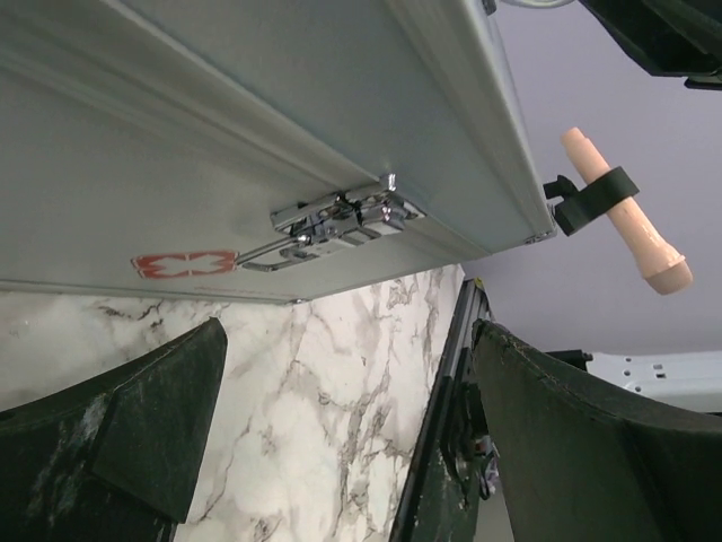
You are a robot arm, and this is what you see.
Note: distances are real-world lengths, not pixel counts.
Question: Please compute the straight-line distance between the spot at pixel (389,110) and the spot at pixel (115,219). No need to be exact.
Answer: 3 in

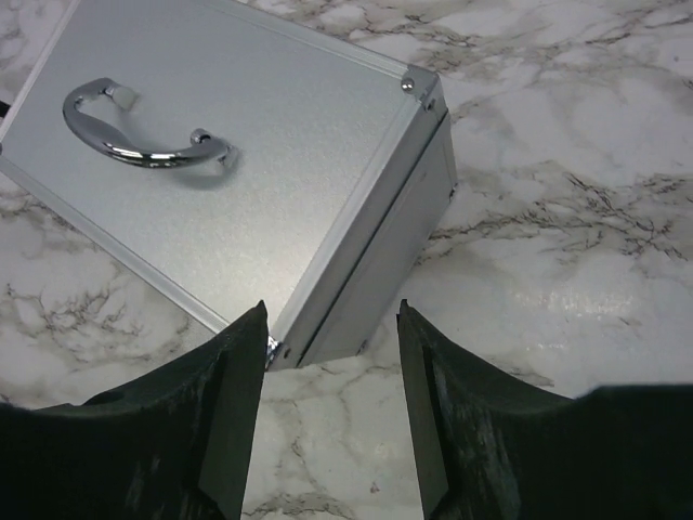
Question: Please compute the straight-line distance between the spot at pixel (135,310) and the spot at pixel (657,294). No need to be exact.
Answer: 17 in

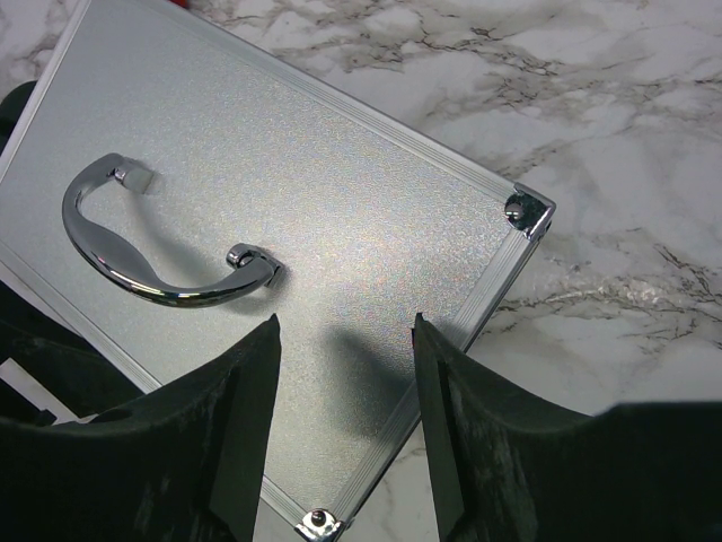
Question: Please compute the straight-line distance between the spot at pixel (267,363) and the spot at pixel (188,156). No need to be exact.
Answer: 5 in

